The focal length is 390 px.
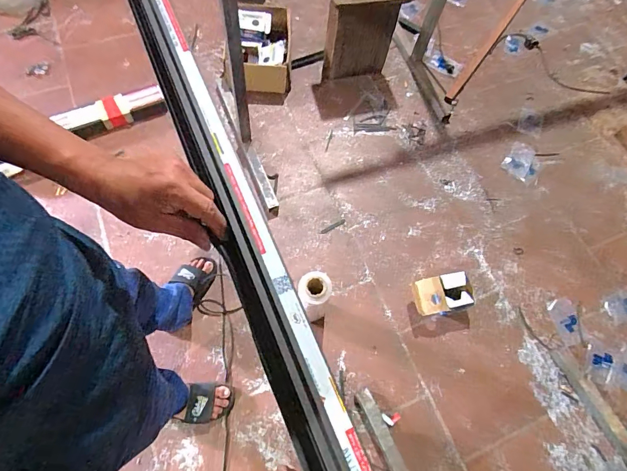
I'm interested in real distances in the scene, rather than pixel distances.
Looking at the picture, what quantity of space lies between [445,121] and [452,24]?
64.6cm

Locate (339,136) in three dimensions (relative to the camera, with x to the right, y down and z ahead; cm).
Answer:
(10.4, -39.9, 158.7)

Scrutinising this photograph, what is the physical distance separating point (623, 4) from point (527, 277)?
1797 mm

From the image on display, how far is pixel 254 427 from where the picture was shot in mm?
1157

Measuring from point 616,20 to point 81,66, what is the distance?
2.65 m

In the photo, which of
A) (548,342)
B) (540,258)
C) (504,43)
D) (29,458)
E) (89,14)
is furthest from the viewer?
(504,43)

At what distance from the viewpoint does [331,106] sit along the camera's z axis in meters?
1.62

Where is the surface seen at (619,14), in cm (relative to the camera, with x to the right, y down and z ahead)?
(161.3, -116.6, 207.4)

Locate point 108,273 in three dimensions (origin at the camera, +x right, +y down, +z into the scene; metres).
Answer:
(-0.234, 0.044, 0.448)

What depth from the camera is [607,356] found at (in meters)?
1.29

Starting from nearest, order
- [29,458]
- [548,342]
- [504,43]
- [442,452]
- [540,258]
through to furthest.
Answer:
[29,458] → [442,452] → [548,342] → [540,258] → [504,43]

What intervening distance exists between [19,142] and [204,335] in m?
0.97

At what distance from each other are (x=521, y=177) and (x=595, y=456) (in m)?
0.97

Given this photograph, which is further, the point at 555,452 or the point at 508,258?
the point at 508,258

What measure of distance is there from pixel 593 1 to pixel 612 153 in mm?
1003

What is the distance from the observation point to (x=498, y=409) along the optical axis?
3.976 ft

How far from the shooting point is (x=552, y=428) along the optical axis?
119.6cm

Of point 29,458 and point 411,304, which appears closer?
point 29,458

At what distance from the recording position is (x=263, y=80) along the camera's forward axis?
62.29 inches

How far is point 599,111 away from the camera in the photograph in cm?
173.5

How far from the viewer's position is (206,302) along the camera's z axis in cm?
127.6

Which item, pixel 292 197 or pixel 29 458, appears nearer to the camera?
pixel 29 458

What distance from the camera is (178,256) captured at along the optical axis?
1.32 m
